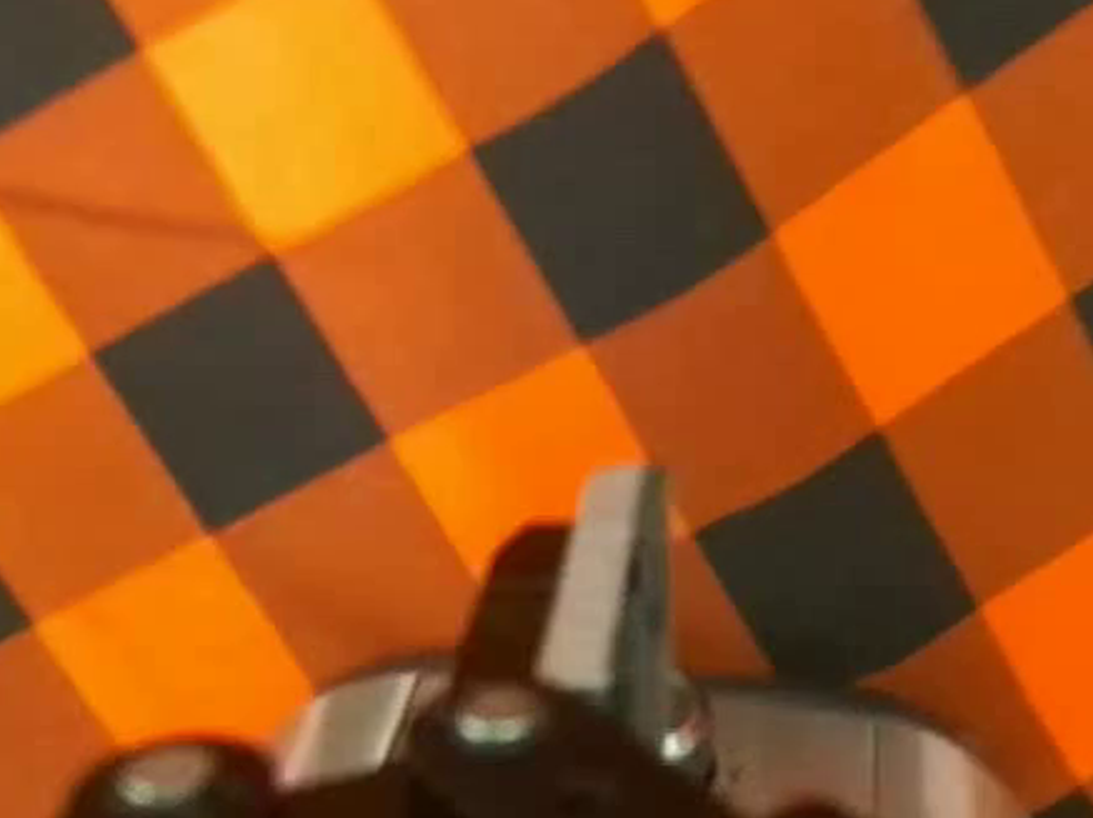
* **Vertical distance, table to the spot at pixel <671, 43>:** 0 cm.
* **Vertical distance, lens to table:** 31 cm.
